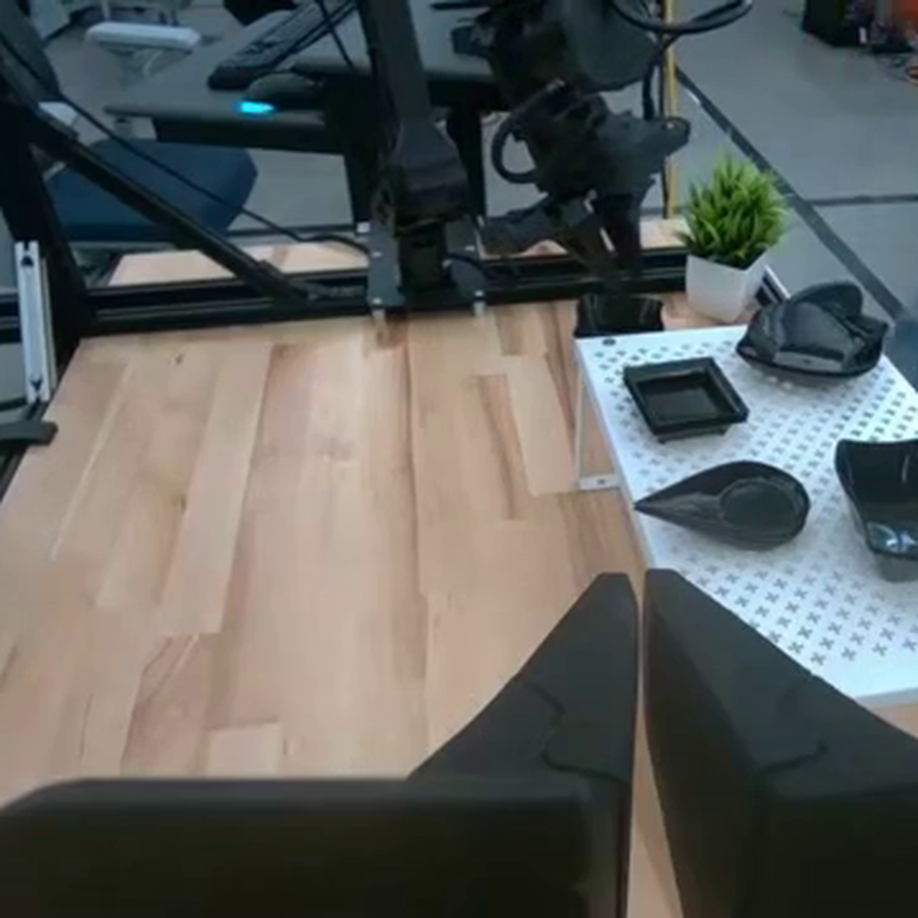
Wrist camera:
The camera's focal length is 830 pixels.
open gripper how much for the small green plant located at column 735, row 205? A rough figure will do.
The small green plant located at column 735, row 205: about 10 cm.
